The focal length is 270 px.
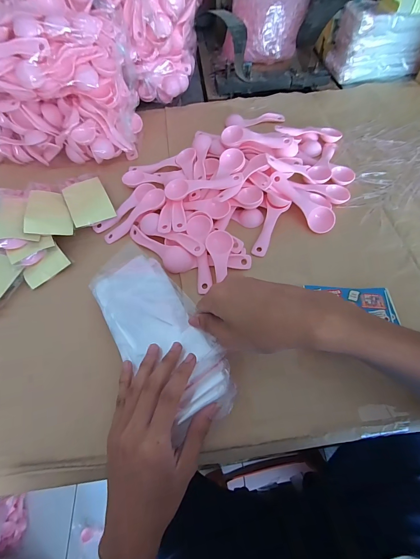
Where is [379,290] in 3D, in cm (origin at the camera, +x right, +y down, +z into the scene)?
(19.5, 1.2, 30.8)

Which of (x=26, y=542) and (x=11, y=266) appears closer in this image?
(x=11, y=266)

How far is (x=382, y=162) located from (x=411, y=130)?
102mm

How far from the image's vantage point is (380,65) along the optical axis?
544 mm

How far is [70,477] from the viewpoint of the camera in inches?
10.49

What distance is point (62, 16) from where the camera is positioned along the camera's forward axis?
0.363 metres

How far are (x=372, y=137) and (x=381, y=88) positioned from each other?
184mm

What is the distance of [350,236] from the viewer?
1.221 feet

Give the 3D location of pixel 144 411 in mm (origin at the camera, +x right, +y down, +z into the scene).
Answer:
(-58, 116, 235)

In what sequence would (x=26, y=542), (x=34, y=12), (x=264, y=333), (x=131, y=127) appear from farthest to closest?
(x=26, y=542), (x=131, y=127), (x=34, y=12), (x=264, y=333)

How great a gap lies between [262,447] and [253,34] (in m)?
0.761

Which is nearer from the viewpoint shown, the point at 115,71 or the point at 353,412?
the point at 353,412

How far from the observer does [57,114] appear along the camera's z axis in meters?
0.436

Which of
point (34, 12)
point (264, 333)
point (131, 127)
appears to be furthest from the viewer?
point (131, 127)

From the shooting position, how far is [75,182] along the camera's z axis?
43.6cm

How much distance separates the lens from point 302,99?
0.536 metres

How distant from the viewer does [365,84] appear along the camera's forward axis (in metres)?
0.558

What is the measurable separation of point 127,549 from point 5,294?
0.320 m

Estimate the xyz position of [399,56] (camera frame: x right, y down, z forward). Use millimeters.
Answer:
(381, -448, 538)

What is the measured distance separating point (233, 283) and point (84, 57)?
0.409 m

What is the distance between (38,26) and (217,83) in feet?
1.057

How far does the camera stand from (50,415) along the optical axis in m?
0.289

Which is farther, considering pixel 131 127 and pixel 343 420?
pixel 131 127
